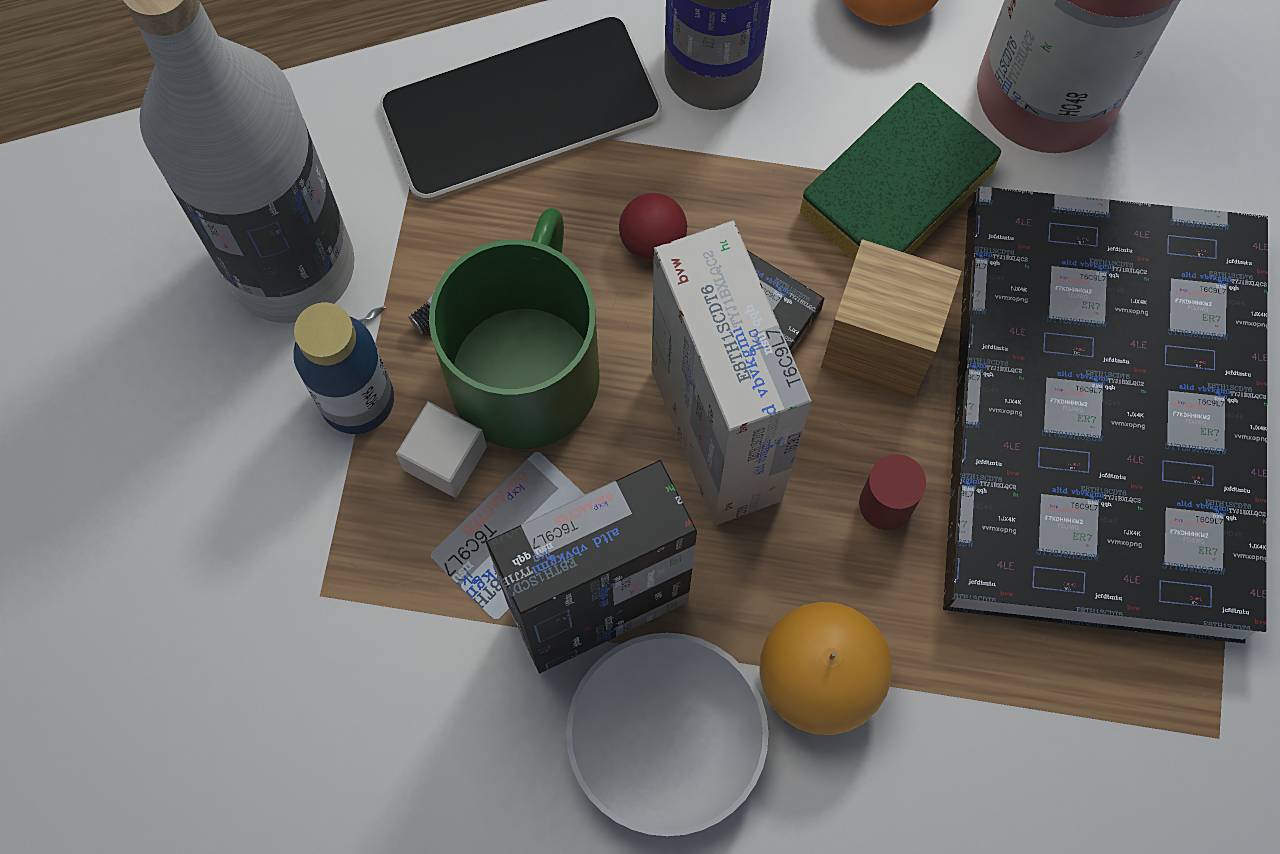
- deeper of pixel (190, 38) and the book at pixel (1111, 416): The book at pixel (1111, 416)
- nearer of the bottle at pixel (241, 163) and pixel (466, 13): The bottle at pixel (241, 163)
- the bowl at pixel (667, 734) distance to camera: 94.0 cm
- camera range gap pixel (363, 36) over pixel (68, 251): 107.6 cm
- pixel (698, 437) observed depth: 91.5 cm
